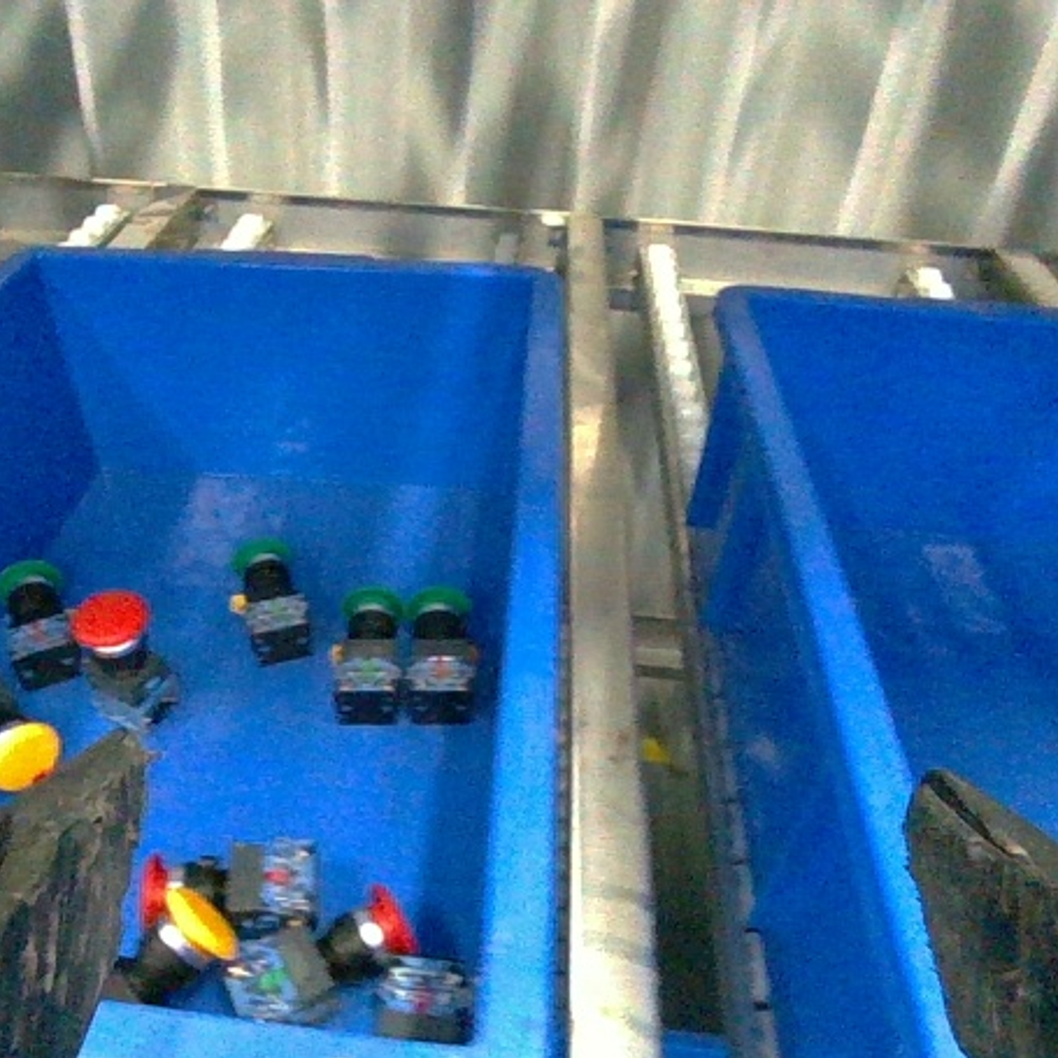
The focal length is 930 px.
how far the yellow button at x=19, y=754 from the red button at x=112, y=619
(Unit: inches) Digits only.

3.4

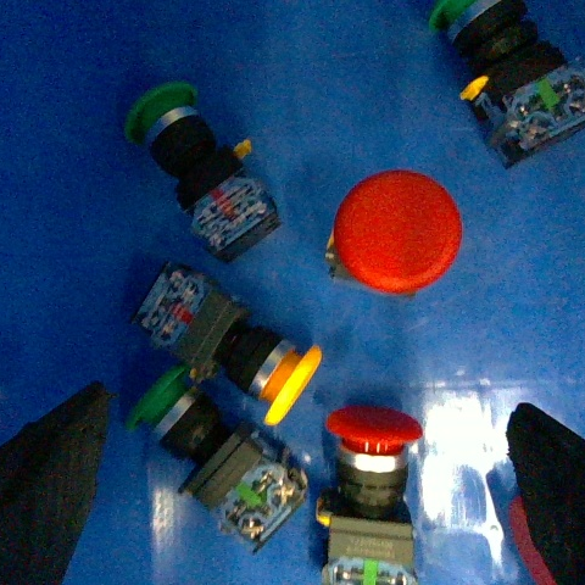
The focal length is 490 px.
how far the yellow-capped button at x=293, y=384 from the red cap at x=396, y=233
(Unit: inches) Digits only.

2.9

